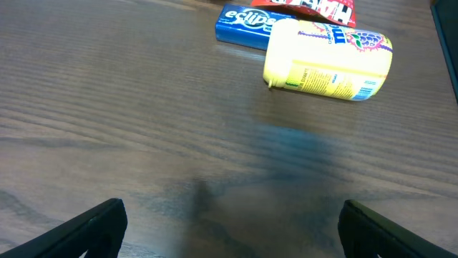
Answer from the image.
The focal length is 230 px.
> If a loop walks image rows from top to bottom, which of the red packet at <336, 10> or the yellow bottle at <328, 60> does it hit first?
The red packet
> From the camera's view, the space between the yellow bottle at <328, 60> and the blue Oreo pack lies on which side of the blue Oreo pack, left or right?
Right
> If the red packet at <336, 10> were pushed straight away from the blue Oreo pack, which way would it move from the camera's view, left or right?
Right
